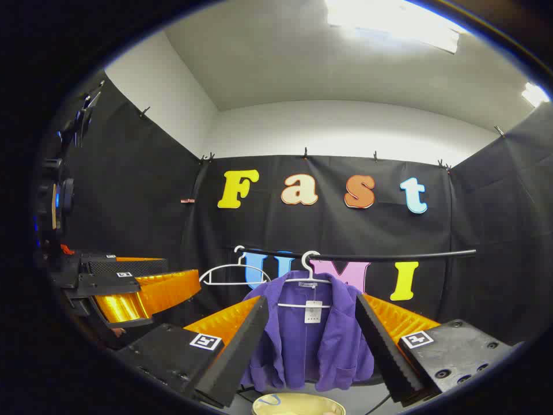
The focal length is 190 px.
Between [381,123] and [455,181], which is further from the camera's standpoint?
[381,123]

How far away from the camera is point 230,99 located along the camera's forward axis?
2.08 meters

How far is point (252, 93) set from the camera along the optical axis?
195.0 cm

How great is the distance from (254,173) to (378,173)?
2.694ft

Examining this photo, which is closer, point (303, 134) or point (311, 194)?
point (311, 194)

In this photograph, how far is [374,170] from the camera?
1.05 m

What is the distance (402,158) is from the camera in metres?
1.06

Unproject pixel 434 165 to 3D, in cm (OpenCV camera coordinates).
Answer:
(114.4, -37.2, 96.0)

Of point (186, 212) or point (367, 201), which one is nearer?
point (367, 201)

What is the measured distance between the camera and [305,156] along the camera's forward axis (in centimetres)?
120.8

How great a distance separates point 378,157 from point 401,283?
0.95m

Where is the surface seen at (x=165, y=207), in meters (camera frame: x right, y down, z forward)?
(-0.734, -0.002, 1.047)

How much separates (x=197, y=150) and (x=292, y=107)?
127.6cm

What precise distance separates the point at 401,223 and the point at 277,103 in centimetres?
219.3

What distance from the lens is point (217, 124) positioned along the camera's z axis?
7.107ft

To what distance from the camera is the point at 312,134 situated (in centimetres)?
170.9

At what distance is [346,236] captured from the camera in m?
0.93

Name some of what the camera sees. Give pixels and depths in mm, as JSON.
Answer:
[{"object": "jacket", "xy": [309, 340], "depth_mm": 409}]
